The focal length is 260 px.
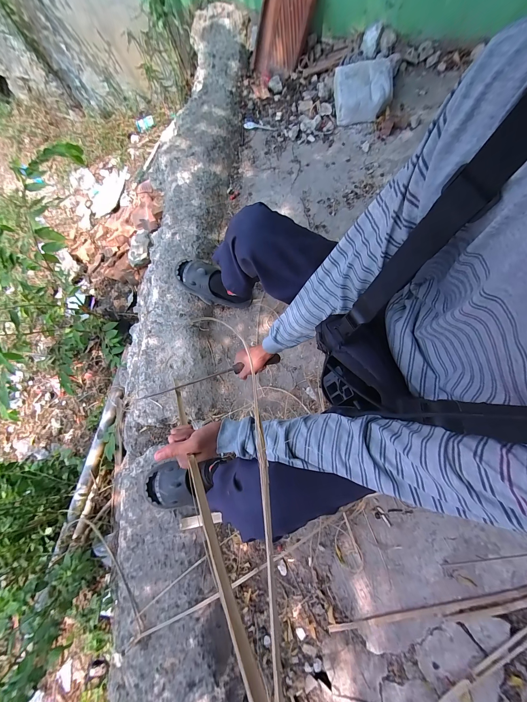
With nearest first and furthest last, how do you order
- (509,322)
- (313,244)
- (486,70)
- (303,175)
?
(486,70)
(509,322)
(313,244)
(303,175)

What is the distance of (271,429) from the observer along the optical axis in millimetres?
442

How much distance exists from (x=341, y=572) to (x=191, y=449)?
74.7 centimetres

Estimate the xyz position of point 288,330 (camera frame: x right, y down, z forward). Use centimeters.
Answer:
(5.8, -4.7, 59.9)

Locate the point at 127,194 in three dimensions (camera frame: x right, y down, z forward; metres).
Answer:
(-0.899, -1.032, 1.702)

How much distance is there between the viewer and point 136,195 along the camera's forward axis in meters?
1.697

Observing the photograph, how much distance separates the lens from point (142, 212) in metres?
1.591

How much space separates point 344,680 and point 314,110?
2.089 metres

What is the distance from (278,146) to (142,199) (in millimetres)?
956

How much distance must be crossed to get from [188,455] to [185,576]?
25.19 inches

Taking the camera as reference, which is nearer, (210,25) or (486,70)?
(486,70)

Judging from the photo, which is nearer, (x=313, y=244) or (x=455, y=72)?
(x=313, y=244)

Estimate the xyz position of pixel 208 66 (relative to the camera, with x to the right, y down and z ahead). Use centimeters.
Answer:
(-25.4, -131.9, 119.6)

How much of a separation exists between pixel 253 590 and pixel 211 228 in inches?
52.01

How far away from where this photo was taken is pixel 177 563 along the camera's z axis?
0.779 metres

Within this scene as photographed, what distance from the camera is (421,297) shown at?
477mm

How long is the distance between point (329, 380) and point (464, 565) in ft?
2.457

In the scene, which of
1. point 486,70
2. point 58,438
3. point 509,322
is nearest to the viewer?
point 486,70

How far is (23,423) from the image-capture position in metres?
1.549

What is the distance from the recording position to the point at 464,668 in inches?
26.65

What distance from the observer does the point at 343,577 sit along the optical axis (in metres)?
0.799

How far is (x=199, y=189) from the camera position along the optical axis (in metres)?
1.073

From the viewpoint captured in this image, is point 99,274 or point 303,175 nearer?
point 303,175
